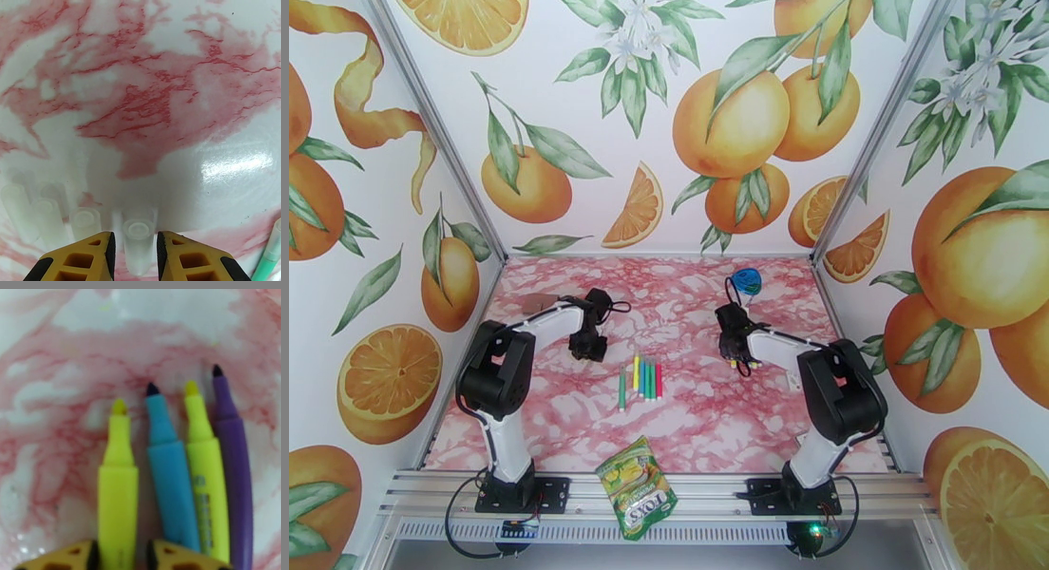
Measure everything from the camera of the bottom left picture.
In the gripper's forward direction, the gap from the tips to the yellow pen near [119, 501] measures 5 mm.
